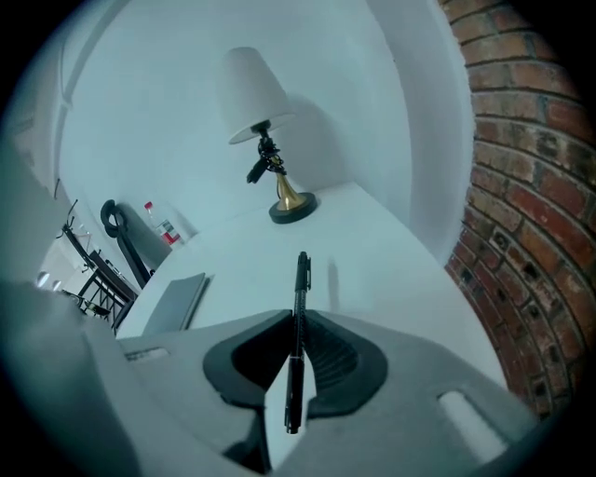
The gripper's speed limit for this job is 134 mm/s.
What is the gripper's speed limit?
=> The gripper's speed limit is 134 mm/s.
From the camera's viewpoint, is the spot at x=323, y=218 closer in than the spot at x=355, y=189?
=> Yes.
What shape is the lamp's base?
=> The lamp's base is round, like a flat disc.
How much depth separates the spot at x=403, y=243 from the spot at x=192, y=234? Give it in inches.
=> 15.5 inches.
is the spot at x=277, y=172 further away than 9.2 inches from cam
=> Yes.
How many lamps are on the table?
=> Just one.
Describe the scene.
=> A gripper holds a black pen over a white table. On the table are a lamp with a white shade and a flat grey item, with a bottle with a red cap farther back. There is a white wall behind the table and a brick wall on the right.
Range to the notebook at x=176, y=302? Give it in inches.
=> 8.6 inches.
